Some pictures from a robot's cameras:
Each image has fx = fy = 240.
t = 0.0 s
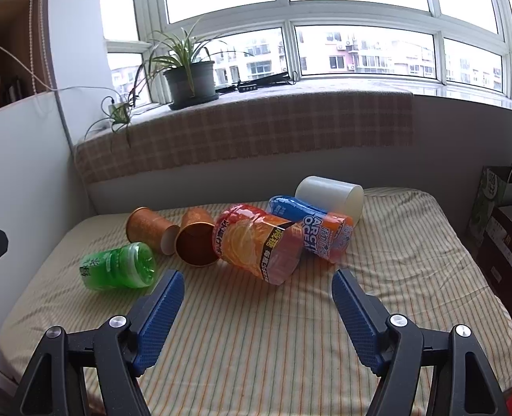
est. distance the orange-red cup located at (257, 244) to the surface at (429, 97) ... 52 cm
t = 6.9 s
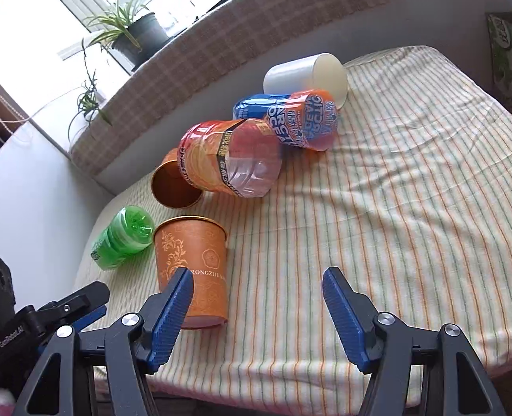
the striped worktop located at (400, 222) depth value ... 15 cm
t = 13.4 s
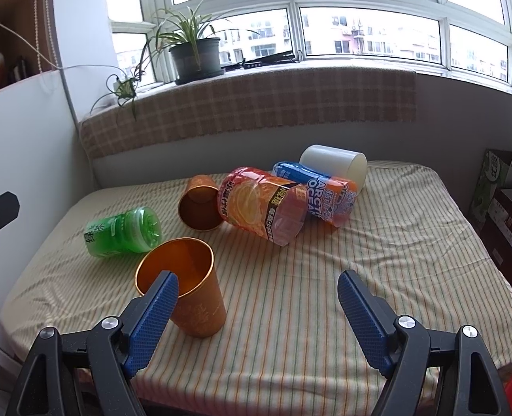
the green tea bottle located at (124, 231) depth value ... 30 cm
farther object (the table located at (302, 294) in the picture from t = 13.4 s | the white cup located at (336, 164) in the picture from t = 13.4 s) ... the white cup
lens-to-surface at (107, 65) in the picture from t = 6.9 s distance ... 91 cm
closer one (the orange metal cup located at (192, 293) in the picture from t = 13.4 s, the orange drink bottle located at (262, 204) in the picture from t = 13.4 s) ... the orange metal cup
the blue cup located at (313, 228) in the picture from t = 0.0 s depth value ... 30 cm
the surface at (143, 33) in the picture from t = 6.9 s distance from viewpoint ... 45 cm
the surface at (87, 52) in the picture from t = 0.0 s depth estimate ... 57 cm
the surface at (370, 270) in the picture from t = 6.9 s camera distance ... 15 cm
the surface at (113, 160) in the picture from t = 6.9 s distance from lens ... 62 cm
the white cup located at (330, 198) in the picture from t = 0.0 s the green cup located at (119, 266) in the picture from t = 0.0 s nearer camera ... the green cup
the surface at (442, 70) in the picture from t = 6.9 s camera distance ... 21 cm
